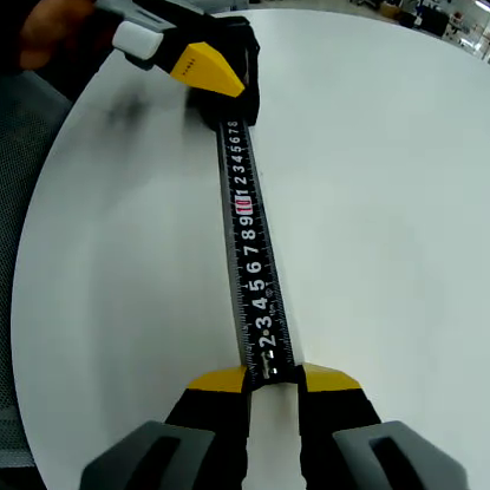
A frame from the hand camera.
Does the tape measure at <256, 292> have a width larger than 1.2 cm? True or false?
True
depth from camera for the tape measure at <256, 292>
127 mm
